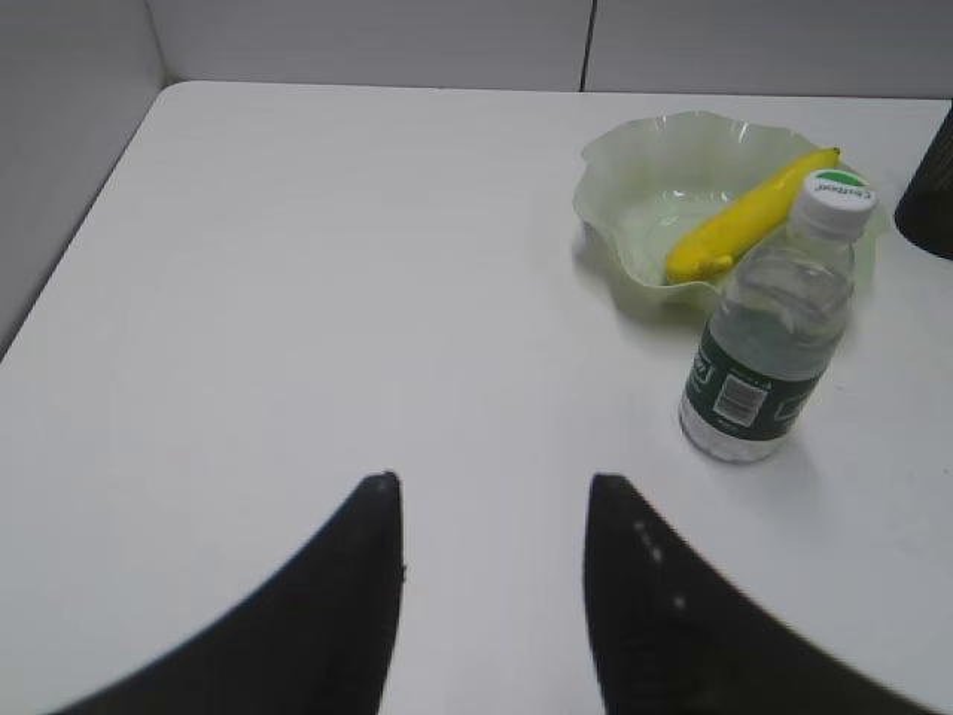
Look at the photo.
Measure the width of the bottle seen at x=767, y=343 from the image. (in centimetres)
Around 6 centimetres, I'd say.
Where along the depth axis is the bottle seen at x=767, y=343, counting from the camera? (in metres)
Its depth is about 0.35 metres.
